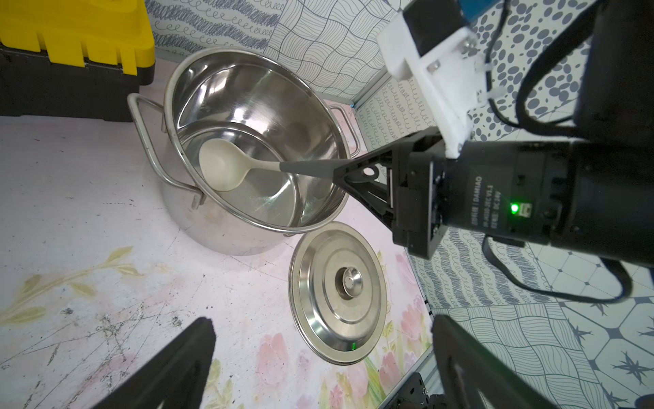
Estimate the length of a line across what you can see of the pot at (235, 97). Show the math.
True span ≈ 24.5 cm
Edge pixels: (209, 48), (288, 236)
Span in pixels = sqrt((288 - 209)^2 + (236 - 48)^2) = 204 px
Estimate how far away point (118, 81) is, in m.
0.268
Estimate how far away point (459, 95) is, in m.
0.143
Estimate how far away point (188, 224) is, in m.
0.318
